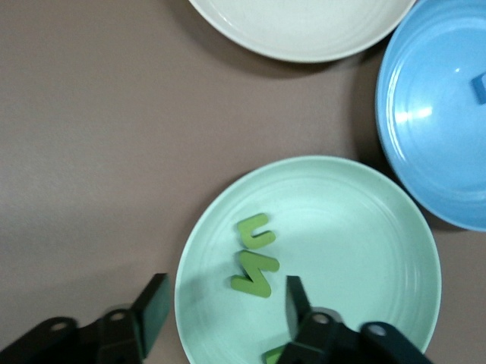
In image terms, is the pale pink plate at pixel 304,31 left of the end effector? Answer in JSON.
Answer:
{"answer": false}
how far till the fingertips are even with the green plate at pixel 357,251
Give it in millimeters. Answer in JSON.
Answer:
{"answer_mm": 64}
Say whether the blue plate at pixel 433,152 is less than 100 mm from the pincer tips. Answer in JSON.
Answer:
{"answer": false}
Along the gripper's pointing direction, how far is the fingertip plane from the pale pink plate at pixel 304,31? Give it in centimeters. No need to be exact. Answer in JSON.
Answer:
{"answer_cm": 7}
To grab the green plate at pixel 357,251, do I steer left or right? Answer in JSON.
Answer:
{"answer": "right"}
